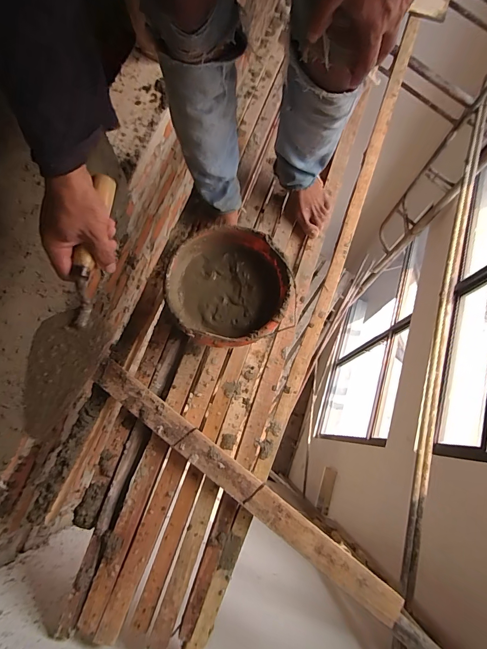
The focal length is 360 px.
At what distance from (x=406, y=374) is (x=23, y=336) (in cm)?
192.0

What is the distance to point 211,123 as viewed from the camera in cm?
60.6

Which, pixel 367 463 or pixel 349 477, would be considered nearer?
pixel 367 463

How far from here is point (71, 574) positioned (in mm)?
924

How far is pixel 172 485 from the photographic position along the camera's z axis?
0.738 m

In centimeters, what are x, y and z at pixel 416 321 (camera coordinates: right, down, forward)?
(102.8, -2.1, 211.9)

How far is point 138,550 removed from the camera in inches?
27.63

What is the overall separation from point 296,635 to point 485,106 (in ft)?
7.255

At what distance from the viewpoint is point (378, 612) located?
682 millimetres

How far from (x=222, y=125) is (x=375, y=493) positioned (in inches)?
75.60

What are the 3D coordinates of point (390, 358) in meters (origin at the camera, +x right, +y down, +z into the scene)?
(1.021, 0.238, 2.484)

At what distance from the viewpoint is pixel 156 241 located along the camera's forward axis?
118.6cm

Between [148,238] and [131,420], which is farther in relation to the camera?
[148,238]

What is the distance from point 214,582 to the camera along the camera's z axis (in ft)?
2.336

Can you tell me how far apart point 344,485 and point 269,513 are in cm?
198.6

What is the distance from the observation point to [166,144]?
3.390 feet

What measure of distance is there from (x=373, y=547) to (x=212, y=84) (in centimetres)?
205.3

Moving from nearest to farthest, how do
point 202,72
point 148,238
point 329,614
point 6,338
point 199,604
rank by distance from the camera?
point 202,72, point 6,338, point 199,604, point 148,238, point 329,614

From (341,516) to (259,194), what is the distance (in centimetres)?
219.9

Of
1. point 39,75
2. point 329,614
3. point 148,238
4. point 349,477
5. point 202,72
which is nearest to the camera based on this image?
point 39,75

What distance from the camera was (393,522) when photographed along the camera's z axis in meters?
1.613

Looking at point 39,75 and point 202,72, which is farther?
point 202,72

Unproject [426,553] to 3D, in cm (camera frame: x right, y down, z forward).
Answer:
(70.5, 88.3, 137.6)
